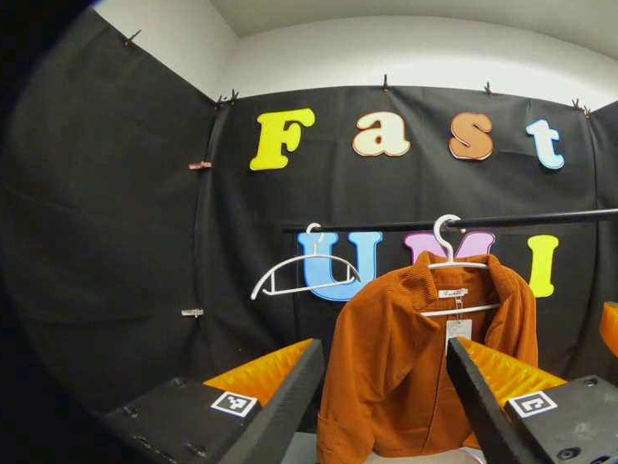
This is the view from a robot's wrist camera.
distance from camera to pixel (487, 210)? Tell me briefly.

Pixel (487, 210) lies at roughly 852 mm from the camera.

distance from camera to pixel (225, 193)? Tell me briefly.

Pixel (225, 193) lies at roughly 1176 mm from the camera.

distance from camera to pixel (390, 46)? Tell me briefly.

Pixel (390, 46) lies at roughly 1085 mm from the camera.

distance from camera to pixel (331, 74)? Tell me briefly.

Pixel (331, 74) lies at roughly 1157 mm from the camera.

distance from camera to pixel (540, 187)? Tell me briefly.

Pixel (540, 187) lies at roughly 759 mm from the camera.

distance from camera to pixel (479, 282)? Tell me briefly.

Pixel (479, 282) lies at roughly 409 mm from the camera.

